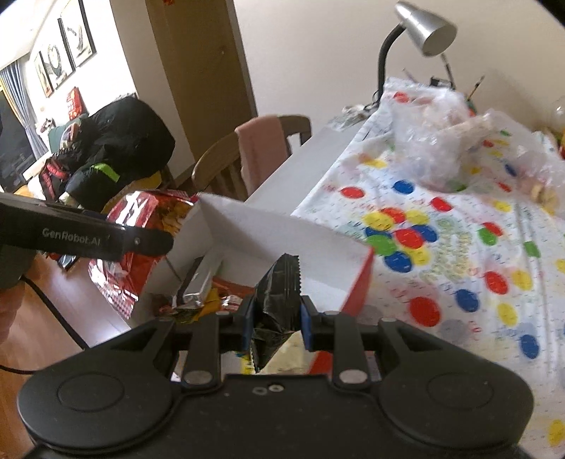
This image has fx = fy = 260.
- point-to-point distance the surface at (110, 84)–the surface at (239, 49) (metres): 1.3
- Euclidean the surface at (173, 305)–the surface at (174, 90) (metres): 1.9
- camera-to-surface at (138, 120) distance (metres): 1.4
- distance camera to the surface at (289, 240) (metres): 0.3
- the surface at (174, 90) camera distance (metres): 1.7
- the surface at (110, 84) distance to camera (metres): 1.5
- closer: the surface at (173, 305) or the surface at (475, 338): surface at (475, 338)
